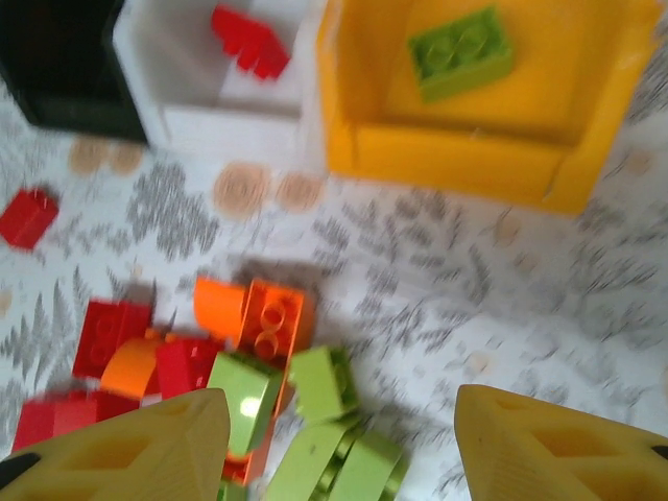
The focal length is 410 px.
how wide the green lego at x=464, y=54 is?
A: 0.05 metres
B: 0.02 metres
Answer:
A
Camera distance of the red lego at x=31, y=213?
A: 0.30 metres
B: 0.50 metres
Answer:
A
